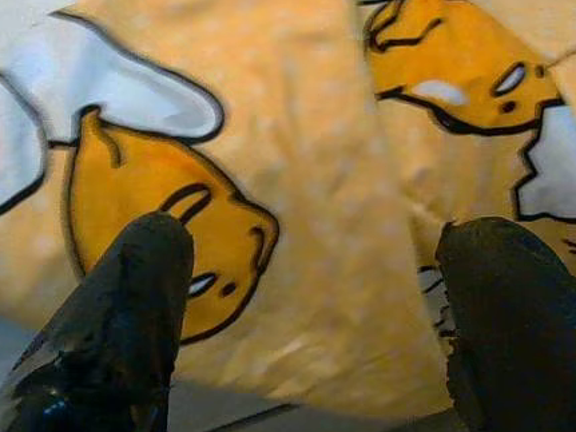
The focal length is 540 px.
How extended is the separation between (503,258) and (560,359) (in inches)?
0.83

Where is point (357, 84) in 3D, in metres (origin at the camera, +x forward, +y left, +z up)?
(0.350, -0.045, 0.085)

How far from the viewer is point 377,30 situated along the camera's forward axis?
1.278ft

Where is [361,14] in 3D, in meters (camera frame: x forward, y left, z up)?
(0.397, -0.054, 0.150)

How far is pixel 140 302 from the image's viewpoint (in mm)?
75

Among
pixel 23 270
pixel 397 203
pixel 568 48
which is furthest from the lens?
pixel 568 48

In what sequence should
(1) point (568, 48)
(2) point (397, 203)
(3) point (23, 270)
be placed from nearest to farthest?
1. (3) point (23, 270)
2. (2) point (397, 203)
3. (1) point (568, 48)

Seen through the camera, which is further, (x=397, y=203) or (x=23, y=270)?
(x=397, y=203)

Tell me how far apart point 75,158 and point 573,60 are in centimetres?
38.0

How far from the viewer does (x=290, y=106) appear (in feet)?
1.131

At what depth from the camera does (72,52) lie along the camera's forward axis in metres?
0.355

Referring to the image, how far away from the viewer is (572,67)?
0.423 meters

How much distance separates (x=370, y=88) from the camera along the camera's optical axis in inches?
13.93

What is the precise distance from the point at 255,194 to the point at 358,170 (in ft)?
0.227

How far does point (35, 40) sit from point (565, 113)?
14.27 inches

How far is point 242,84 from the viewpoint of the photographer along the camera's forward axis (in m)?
0.348

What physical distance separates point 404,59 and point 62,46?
23.6 centimetres

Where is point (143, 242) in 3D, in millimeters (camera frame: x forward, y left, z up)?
(89, 24, -4)

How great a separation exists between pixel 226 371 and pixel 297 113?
7.03 inches

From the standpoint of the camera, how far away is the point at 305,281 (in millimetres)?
365

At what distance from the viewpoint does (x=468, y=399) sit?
0.298 feet

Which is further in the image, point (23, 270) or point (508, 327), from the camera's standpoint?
point (23, 270)
